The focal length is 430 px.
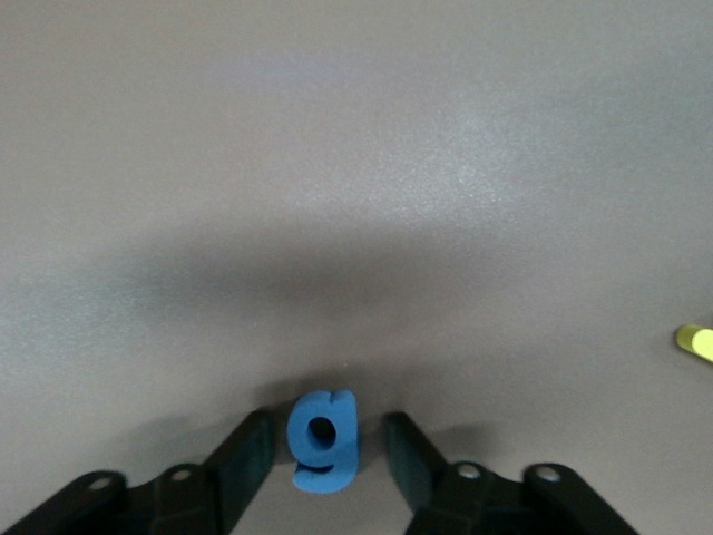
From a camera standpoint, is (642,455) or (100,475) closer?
(100,475)

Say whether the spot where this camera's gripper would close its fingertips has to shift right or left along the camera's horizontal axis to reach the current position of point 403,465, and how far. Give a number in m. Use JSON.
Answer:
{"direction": "right", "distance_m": 0.024}

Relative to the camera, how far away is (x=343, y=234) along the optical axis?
0.142 metres

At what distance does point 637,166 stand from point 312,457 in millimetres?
141

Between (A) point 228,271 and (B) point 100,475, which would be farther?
(A) point 228,271

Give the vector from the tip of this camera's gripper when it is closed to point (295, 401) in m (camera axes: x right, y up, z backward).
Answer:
(-0.011, 0.014, 0.015)

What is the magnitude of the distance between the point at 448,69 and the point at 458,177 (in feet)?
0.112

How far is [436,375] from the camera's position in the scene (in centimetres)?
14.5

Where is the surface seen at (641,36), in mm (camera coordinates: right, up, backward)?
(88, 73, -133)

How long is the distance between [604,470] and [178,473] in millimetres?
136

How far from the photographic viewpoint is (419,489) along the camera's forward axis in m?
0.105

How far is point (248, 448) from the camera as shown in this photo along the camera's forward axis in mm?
132

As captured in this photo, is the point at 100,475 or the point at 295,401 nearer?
the point at 100,475

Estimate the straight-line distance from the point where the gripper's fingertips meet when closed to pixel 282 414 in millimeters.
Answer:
24

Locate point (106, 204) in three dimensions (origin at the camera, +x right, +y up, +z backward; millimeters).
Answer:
(-85, 22, -144)

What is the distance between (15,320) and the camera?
14.9cm

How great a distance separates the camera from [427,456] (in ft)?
0.390

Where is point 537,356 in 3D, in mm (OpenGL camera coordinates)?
(60, -29, -143)

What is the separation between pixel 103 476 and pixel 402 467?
0.080 meters

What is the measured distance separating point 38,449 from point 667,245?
0.745 ft

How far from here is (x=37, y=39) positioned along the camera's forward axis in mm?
140

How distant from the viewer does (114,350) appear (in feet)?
0.488

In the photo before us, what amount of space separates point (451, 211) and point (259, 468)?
0.347 feet

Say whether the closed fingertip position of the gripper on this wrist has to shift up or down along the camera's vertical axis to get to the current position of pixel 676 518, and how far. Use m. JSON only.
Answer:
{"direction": "down", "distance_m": 0.025}

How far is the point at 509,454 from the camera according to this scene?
146 millimetres
